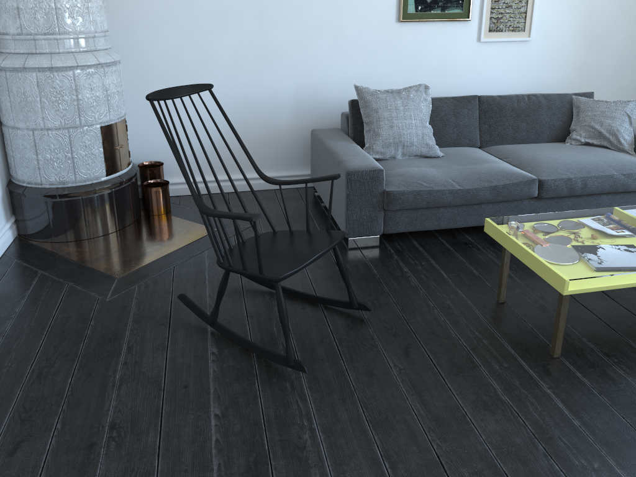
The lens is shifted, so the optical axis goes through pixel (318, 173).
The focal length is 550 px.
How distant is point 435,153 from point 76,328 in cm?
230

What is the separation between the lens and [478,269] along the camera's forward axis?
2.92m

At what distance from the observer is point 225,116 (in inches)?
100

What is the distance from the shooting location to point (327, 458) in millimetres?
1722

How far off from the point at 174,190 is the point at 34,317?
1606 mm

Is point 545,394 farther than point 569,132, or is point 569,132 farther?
point 569,132

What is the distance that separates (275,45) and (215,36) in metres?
0.42

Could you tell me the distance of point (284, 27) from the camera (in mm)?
3817

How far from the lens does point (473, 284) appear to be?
2.76 meters

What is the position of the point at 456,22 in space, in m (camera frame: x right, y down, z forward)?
(1.03, -1.12, 4.06)

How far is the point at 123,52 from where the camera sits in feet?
12.0

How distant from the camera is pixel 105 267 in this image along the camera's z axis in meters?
2.93

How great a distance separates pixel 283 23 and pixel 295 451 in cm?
283

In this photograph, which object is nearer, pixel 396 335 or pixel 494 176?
pixel 396 335

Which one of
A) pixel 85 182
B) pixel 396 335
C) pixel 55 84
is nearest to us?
pixel 396 335

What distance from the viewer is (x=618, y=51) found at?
4.42 metres

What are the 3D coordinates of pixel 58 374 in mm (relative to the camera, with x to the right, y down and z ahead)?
(-997, 775, 2103)

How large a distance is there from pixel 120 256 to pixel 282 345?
1.26 metres

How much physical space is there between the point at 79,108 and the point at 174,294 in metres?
1.22

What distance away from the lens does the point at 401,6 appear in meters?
3.92

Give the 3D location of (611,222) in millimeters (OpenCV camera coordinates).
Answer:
(5741, 966, 10699)

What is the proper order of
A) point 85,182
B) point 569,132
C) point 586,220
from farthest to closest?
1. point 586,220
2. point 569,132
3. point 85,182

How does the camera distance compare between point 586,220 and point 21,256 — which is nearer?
point 21,256
